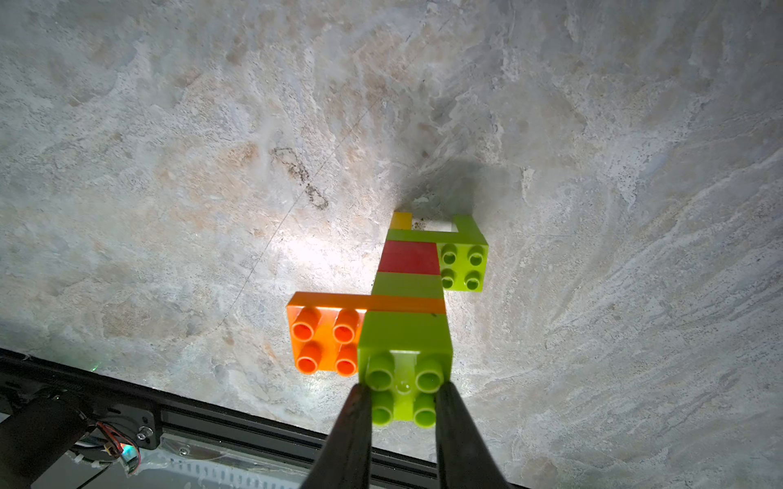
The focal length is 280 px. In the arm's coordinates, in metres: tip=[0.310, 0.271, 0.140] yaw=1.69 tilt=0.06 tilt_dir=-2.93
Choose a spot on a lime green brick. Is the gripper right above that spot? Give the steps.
Lime green brick: pixel (406, 352)
Going straight down, the gripper lands at: (400, 398)
Error right in the image ≈ 0.002 m
Error up in the image ≈ 0.021 m
Image right, in the arm's axes = (cos(yaw), sin(yaw)) = (cos(1.69), sin(1.69)) = (-0.119, 0.993)
Image up, in the arm's axes = (-sin(yaw), cos(yaw)) = (-0.993, -0.119)
Move = error right × image right + error up × image up = 0.002 × (-0.119, 0.993) + 0.021 × (-0.993, -0.119) = (-0.021, -0.001) m
New position = tip + move = (0.310, 0.271) + (-0.021, -0.001) = (0.289, 0.270) m
Length of the move = √((-0.021)² + (-0.001)²) = 0.021 m
Lined up (within 0.02 m)? 0.021 ≥ 0.02, so no
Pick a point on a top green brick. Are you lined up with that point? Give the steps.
Top green brick: pixel (463, 248)
Going straight down, the gripper lands at: (400, 398)
Error right in the image ≈ 0.039 m
Error up in the image ≈ 0.013 m
Image right, in the arm's axes = (cos(yaw), sin(yaw)) = (cos(1.69), sin(1.69)) = (-0.119, 0.993)
Image up, in the arm's axes = (-sin(yaw), cos(yaw)) = (-0.993, -0.119)
Move = error right × image right + error up × image up = 0.039 × (-0.119, 0.993) + 0.013 × (-0.993, -0.119) = (-0.018, 0.037) m
New position = tip + move = (0.310, 0.271) + (-0.018, 0.037) = (0.292, 0.308) m
Length of the move = √((-0.018)² + 0.037²) = 0.041 m
Lined up (within 0.02 m)? 0.041 ≥ 0.02, so no
